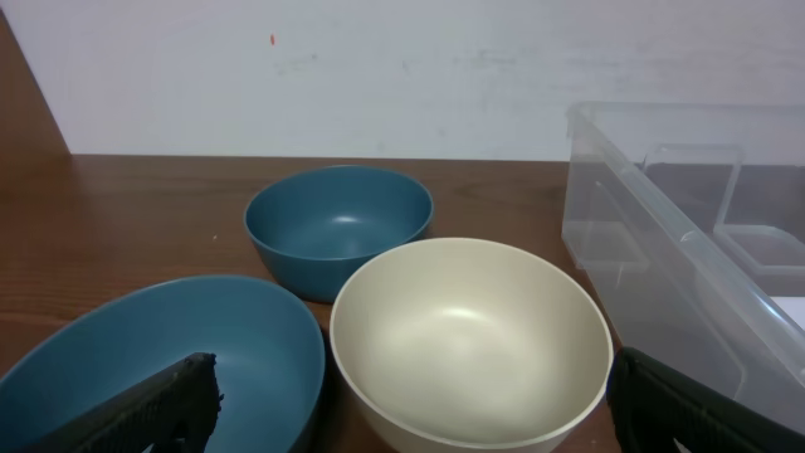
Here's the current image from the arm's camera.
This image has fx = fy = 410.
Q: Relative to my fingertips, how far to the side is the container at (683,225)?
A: right by 14.5 cm
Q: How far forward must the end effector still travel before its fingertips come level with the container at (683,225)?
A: approximately 11.9 cm
